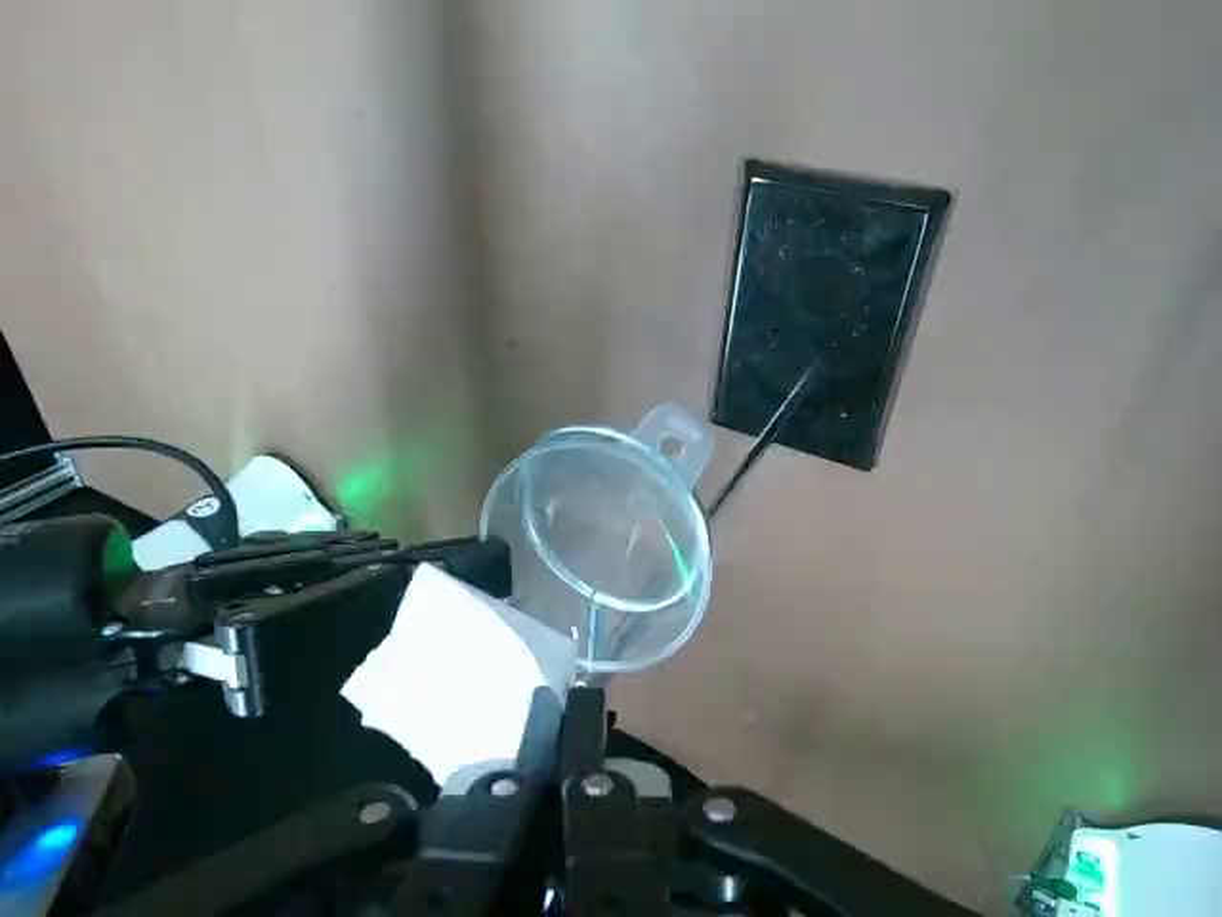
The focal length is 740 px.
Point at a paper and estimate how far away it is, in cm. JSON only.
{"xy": [461, 663], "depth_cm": 17.1}
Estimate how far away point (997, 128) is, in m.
0.430
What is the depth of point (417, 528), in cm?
90.2
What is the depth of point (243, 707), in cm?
24.4
